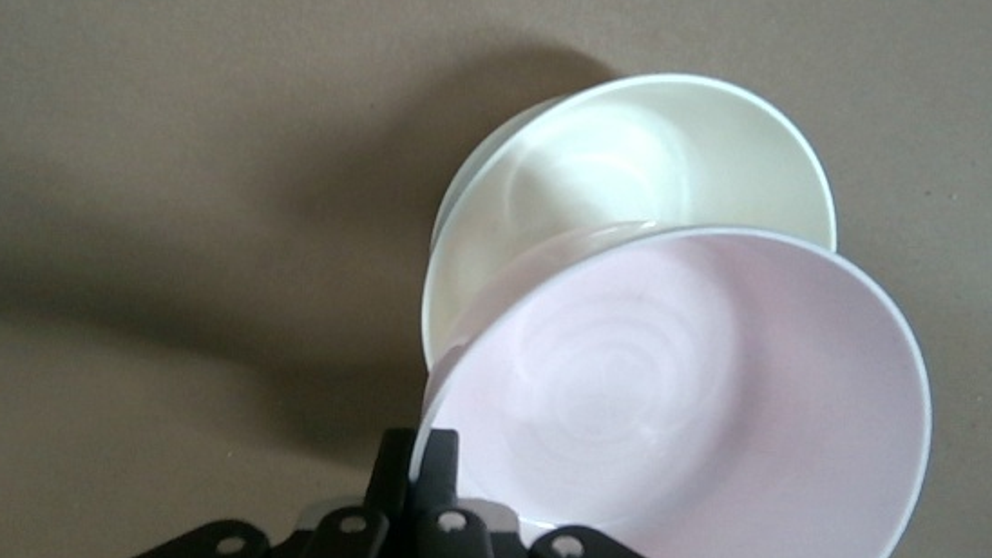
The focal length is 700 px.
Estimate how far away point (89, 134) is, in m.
0.180
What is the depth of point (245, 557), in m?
0.107
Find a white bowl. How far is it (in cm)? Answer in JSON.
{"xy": [661, 149], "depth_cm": 20.8}
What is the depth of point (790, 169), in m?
0.210
